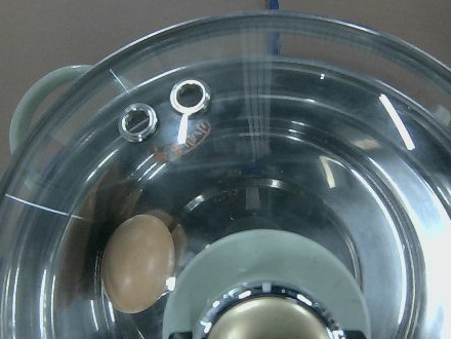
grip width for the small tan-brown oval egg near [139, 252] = 1.5 inches.
